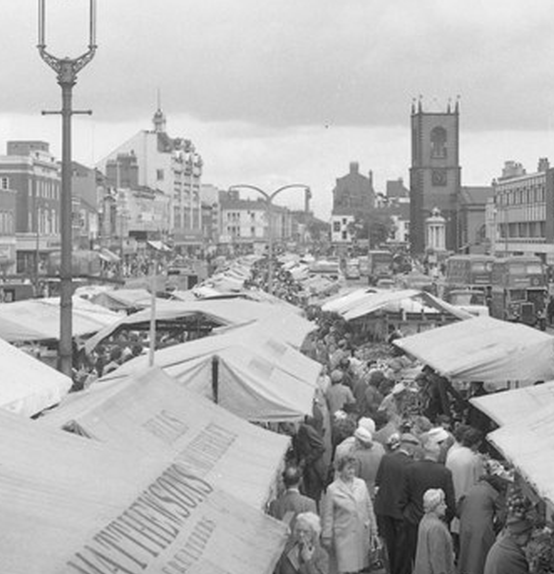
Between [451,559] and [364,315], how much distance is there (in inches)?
877

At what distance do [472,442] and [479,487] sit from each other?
247 cm

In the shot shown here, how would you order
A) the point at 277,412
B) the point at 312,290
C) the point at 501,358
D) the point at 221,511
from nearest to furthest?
1. the point at 221,511
2. the point at 277,412
3. the point at 501,358
4. the point at 312,290

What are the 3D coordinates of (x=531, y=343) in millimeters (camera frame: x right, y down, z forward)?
(3371, 757, 17429)

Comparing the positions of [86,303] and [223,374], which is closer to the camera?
[223,374]

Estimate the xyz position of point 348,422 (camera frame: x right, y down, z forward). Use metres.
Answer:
(0.97, 1.83, 17.90)

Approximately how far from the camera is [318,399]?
66.4 feet

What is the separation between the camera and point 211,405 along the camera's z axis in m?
12.6

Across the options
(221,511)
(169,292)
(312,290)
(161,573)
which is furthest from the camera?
(312,290)

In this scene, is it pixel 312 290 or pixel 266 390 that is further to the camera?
pixel 312 290

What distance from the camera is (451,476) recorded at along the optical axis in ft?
42.9

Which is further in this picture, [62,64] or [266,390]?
[62,64]

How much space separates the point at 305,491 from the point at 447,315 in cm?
1776

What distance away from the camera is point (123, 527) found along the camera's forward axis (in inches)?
263

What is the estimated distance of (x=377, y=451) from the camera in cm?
1454

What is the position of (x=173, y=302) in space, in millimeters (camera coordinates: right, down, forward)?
(-2327, 336, 30021)

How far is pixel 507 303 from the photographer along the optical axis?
61.1 m

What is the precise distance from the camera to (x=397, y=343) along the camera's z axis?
23.0 metres

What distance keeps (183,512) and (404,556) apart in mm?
6027

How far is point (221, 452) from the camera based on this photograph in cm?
1080

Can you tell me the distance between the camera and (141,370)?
12940mm

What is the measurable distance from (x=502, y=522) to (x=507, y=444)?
0.70 metres

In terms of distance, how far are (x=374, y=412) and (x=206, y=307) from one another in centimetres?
881
